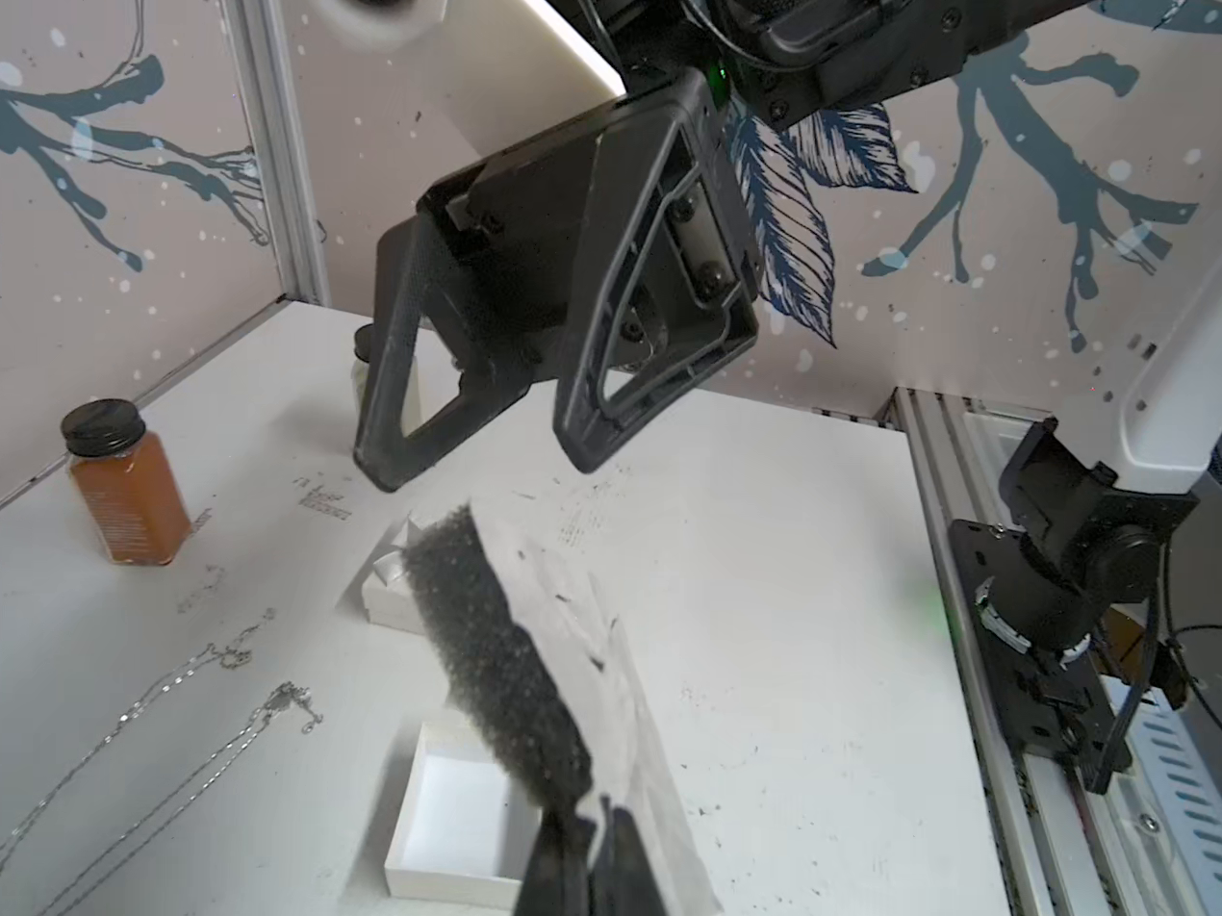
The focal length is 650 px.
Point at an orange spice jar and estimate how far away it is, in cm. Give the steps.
Location: (121, 465)
Endpoints: (93, 401), (156, 563)
Size in the image = sqrt((156 - 93)^2 + (563 - 401)^2) = 174 px
True size ≈ 11.0 cm
Distance from the camera = focal length * true size / size in the image = 650 * 11.0 / 174 = 41.1 cm
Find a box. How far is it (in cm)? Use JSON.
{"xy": [468, 822], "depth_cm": 34.8}
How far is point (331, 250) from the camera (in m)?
0.804
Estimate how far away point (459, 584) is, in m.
0.098
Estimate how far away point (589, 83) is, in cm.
17.3
